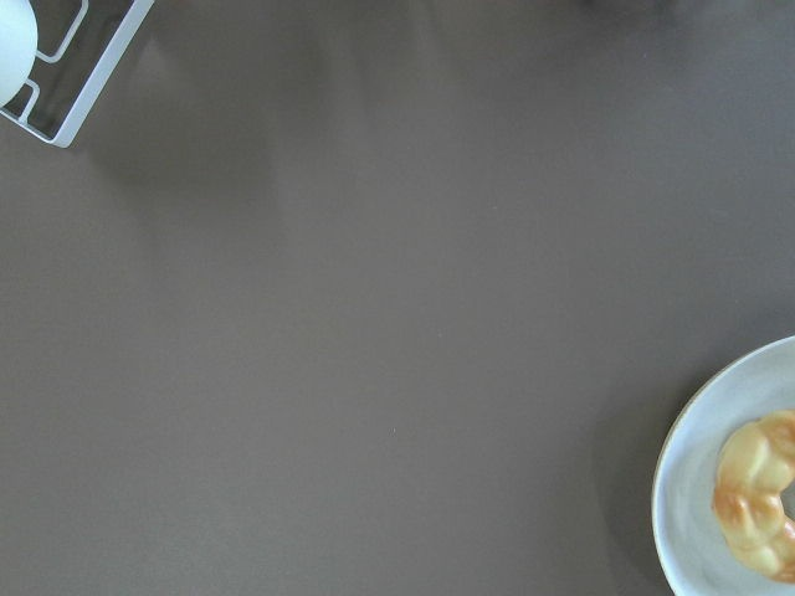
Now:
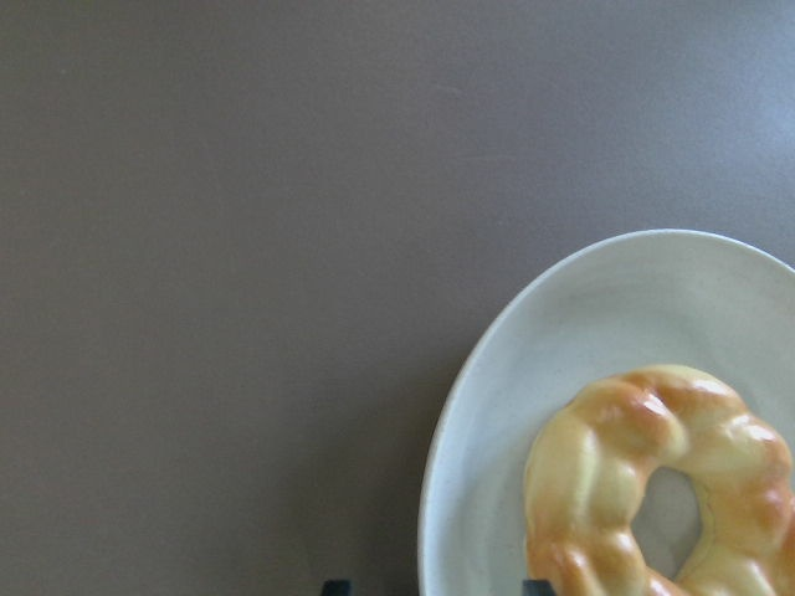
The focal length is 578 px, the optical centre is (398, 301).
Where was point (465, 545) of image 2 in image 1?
[677, 480]
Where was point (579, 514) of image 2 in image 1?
[748, 481]
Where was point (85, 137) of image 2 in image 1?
[504, 243]
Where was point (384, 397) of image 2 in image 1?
[644, 396]
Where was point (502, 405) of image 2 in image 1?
[715, 412]
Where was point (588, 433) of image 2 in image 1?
[764, 440]
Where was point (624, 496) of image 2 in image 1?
[778, 478]
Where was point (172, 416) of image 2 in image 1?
[534, 389]
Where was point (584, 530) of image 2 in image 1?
[749, 490]
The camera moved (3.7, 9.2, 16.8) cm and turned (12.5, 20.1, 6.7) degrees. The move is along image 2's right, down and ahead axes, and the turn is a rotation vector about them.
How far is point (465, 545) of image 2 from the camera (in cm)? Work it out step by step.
Match in image 1: (677, 480)
Lens distortion: small
Corrected for the turn = (677, 480) rotated by (-12.5, -20.1, -6.7) degrees = (493, 580)
Parallax in y = 580 - 545 = 35 px
Pixels from centre = 580 - 301 = 279 px
Depth = (focal length · move down - pixels from centre · move ahead) / parallax = (578 · 9.2 - 279 · 16.8) / 35 = (5317.6 - 4687.2) / 35 = 630.4 / 35 = 18.0 cm
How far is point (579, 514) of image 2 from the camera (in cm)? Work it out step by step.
Match in image 1: (748, 481)
Lens distortion: small
Corrected for the turn = (748, 481) rotated by (-12.5, -20.1, -6.7) degrees = (552, 565)
Parallax in y = 565 - 514 = 51 px
Pixels from centre = 565 - 301 = 264 px
Depth = (focal length · move down - pixels from centre · move ahead) / parallax = (578 · 9.2 - 264 · 16.8) / 51 = (5317.6 - 4435.2) / 51 = 882.4 / 51 = 17.3 cm
